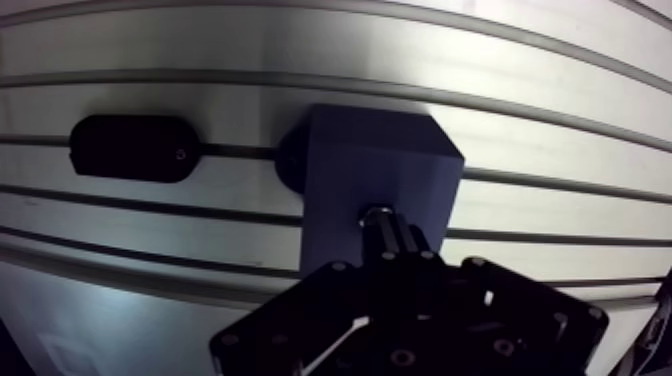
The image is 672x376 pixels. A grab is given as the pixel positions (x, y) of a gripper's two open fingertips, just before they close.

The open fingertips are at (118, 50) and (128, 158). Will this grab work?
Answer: No

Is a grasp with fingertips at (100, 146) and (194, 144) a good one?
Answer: No

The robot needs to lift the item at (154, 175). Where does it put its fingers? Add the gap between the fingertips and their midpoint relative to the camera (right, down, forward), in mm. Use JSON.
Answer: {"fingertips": [[143, 101], [144, 186]], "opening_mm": 64, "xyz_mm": [-123, -32, 244]}

